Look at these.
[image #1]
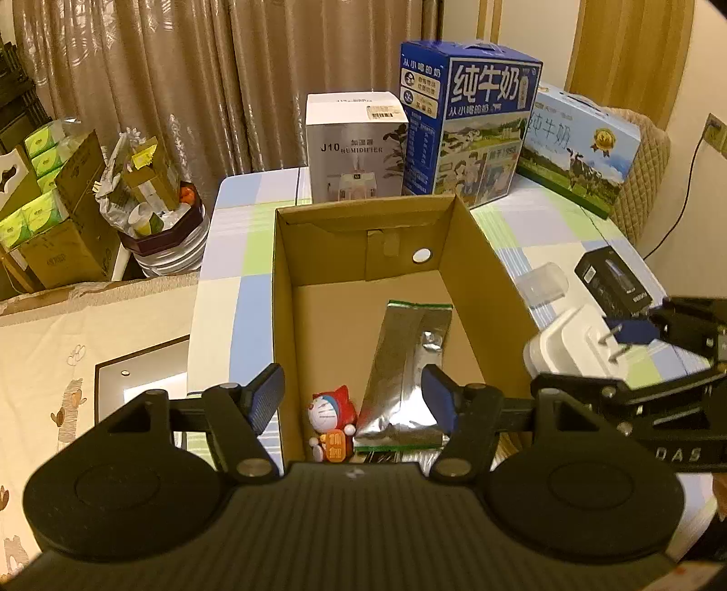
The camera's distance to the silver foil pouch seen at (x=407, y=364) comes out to 32.2 cm.
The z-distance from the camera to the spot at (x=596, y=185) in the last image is 54.1 cm.
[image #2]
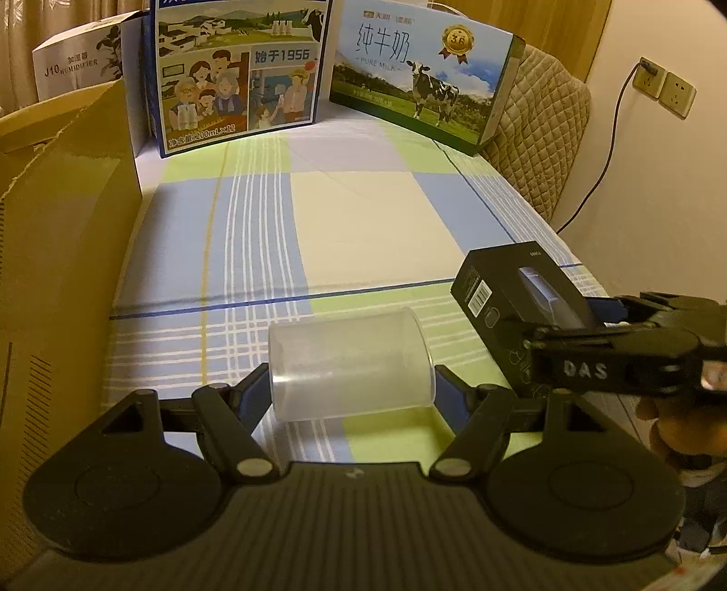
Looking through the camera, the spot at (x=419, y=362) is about 13.7 cm away.
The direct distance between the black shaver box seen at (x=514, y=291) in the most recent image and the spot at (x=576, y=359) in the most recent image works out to 8.9 cm.
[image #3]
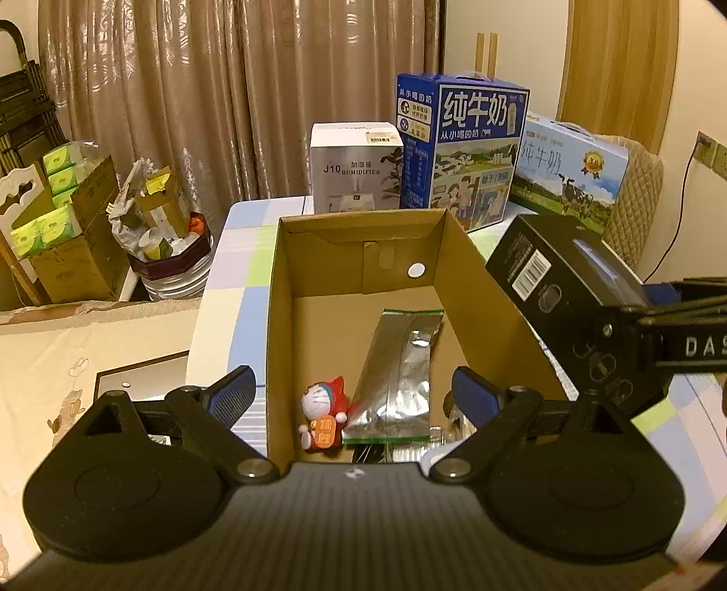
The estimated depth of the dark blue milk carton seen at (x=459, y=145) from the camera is 46.2 cm.
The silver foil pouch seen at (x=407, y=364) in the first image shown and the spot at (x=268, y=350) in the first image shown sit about 16.6 cm from each other.
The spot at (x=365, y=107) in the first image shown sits 41.5 cm from the camera.
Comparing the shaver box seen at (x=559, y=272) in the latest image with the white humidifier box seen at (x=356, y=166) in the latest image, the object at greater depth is the white humidifier box.
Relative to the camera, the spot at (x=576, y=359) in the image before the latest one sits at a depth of 12.5 cm.
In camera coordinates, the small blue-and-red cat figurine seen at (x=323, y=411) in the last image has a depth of 29.5 cm.
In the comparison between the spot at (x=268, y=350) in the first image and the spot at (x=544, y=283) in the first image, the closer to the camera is the spot at (x=268, y=350) in the first image.
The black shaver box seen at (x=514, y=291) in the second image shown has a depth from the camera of 20.9 cm.
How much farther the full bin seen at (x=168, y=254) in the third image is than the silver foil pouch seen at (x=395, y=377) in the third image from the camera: 62.5 cm.
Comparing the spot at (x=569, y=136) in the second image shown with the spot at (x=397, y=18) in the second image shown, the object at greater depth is the spot at (x=569, y=136) in the second image shown.
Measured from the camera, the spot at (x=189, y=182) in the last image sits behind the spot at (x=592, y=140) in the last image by 91.0 cm.
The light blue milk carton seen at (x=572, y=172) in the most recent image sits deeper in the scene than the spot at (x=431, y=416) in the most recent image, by 23.7 cm.
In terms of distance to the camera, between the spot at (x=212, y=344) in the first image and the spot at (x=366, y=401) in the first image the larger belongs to the spot at (x=212, y=344) in the first image.
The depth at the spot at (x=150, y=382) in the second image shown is 17.4 cm.
